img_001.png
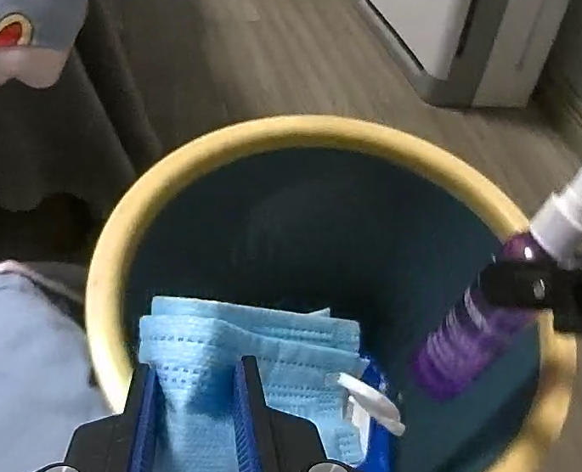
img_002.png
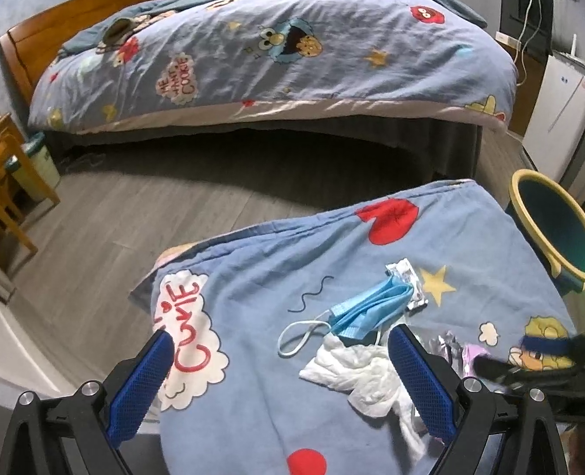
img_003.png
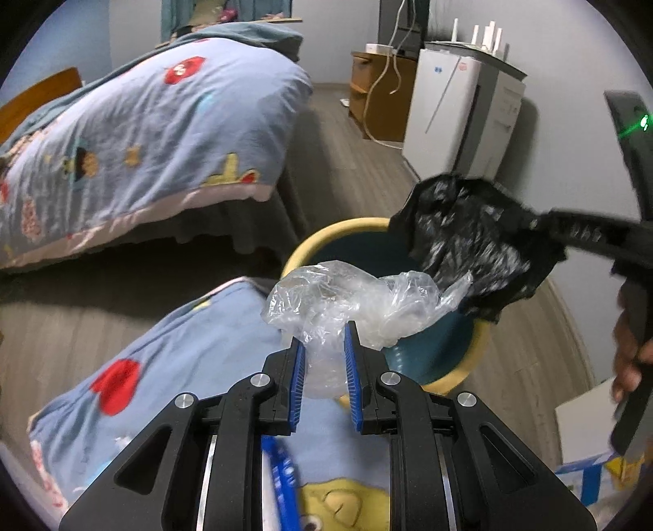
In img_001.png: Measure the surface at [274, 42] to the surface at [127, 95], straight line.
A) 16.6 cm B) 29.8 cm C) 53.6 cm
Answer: C
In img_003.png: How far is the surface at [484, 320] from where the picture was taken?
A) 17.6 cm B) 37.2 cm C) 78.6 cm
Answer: A
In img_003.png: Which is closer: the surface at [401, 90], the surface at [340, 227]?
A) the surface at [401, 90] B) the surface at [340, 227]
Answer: B
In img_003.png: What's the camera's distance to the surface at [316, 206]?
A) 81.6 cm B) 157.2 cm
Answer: A
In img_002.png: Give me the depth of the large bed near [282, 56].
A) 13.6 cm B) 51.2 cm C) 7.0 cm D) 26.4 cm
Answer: B
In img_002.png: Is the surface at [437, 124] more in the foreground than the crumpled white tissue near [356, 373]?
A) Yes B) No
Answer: B
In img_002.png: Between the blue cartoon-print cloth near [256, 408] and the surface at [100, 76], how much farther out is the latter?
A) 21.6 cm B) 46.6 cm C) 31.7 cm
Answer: B
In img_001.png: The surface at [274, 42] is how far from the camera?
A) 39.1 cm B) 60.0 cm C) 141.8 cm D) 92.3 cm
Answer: D
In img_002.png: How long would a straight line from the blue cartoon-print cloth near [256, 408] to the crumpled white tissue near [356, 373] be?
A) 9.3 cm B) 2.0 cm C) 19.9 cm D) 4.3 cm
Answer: A
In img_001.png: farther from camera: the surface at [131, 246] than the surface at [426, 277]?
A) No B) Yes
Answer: A
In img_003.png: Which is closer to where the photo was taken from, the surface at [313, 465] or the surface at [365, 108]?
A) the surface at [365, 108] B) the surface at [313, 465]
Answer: B
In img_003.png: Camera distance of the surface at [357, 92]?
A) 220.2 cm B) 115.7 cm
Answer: B
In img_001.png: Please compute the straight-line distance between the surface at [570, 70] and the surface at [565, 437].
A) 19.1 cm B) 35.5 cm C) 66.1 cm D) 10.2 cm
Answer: C
